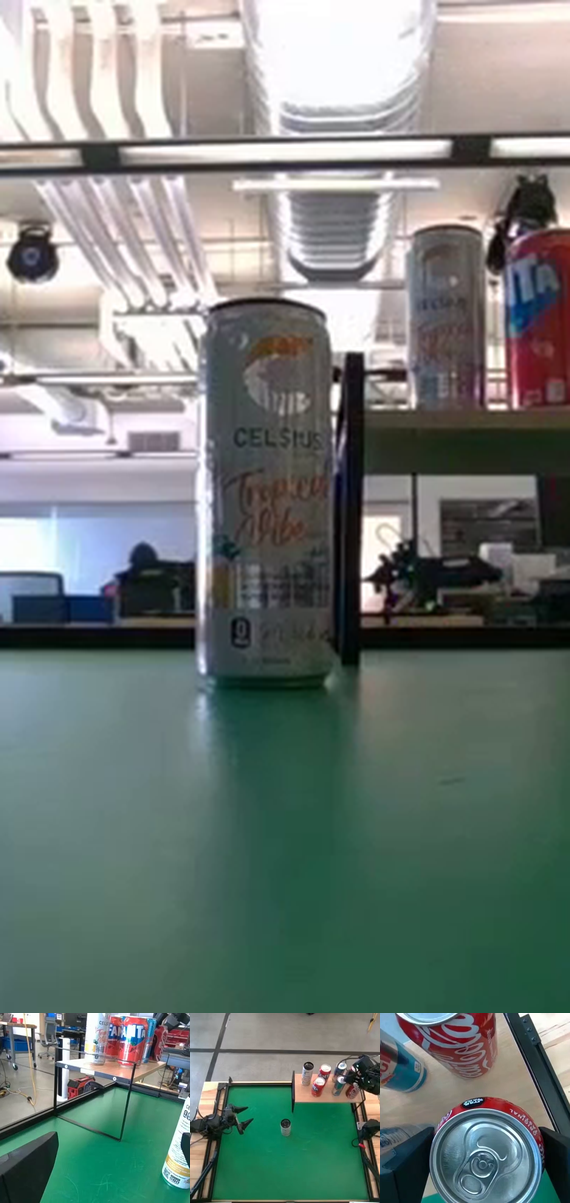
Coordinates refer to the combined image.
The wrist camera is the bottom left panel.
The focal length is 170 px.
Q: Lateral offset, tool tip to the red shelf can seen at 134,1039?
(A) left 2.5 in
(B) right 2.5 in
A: (B) right 2.5 in
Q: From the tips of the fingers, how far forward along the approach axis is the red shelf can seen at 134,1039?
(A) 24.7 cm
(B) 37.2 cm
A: (B) 37.2 cm
